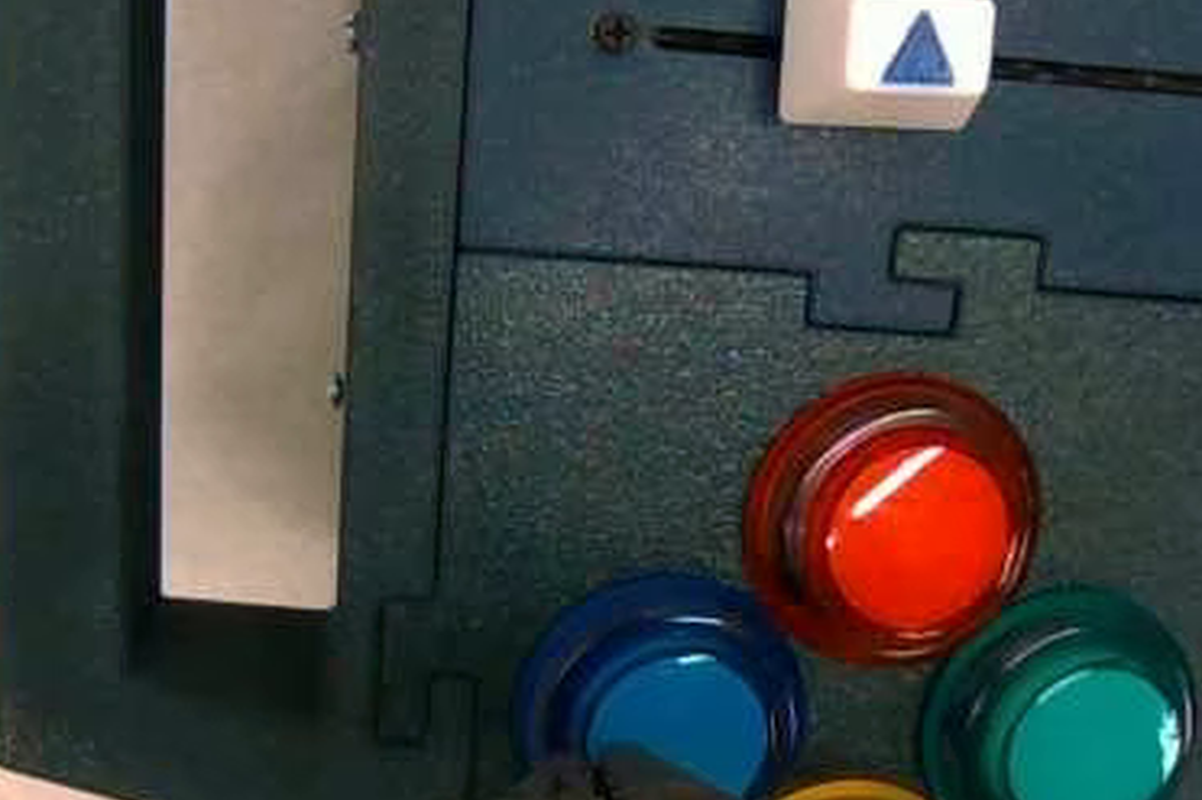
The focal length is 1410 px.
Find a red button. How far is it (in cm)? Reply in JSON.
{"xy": [895, 523], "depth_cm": 14.8}
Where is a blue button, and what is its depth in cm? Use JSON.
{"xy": [672, 710], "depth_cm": 14.9}
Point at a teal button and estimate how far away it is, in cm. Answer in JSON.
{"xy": [1067, 723], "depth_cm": 15.6}
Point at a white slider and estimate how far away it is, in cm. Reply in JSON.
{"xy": [889, 43], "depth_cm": 12.8}
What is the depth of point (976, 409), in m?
0.151
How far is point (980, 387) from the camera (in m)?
0.153
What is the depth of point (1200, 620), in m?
0.163
